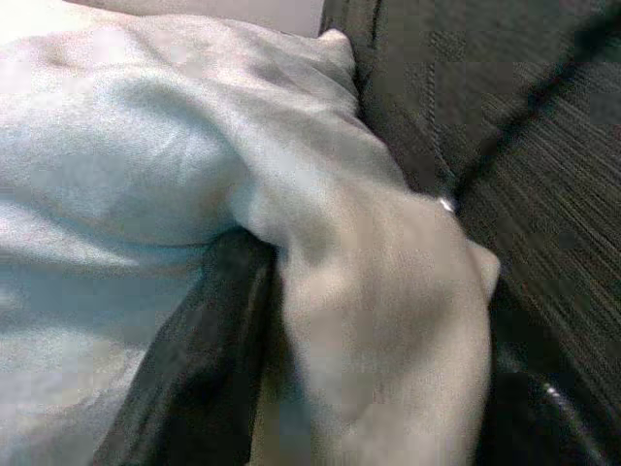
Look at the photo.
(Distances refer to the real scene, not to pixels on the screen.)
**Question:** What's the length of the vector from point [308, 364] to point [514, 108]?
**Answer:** 8.6 centimetres

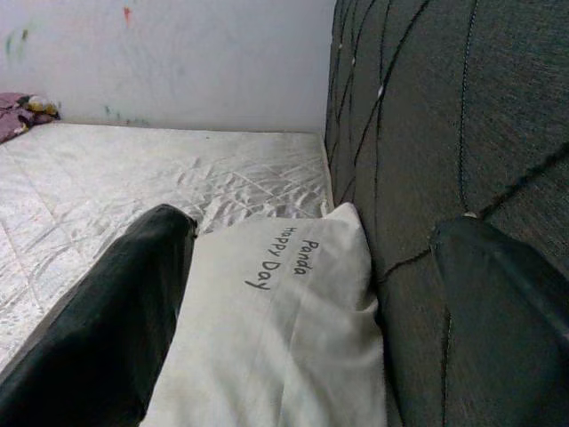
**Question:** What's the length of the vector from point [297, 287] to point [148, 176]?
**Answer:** 73.8 centimetres

